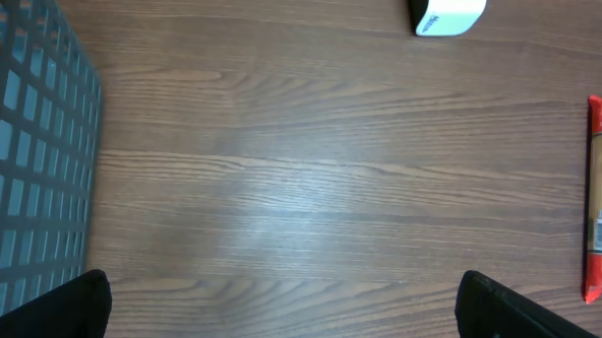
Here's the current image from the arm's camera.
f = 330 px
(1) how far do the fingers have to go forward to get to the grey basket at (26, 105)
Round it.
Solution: 17 cm
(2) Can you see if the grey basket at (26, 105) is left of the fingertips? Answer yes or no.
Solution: yes
